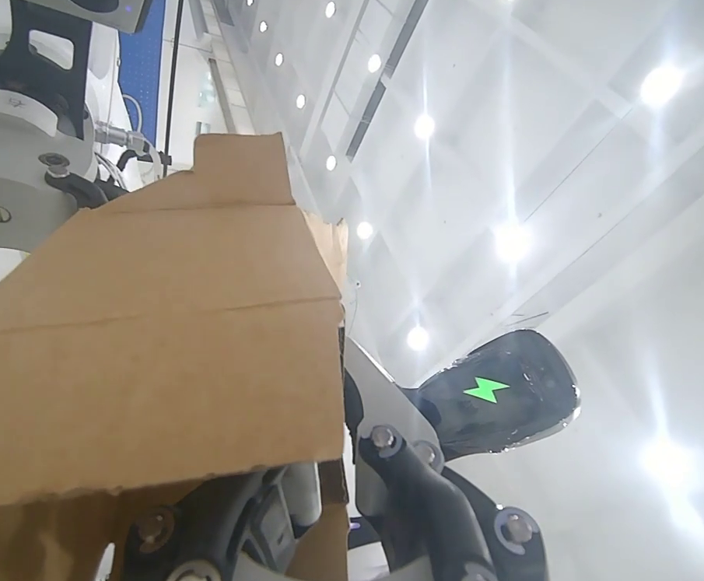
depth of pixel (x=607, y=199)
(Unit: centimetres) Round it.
413 cm

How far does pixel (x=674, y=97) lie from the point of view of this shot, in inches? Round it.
147 in

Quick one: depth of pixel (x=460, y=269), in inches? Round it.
202 in

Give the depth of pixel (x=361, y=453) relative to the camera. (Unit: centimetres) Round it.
8 cm

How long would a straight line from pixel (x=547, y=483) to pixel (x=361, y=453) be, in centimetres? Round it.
478 cm

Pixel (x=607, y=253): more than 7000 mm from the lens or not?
nope

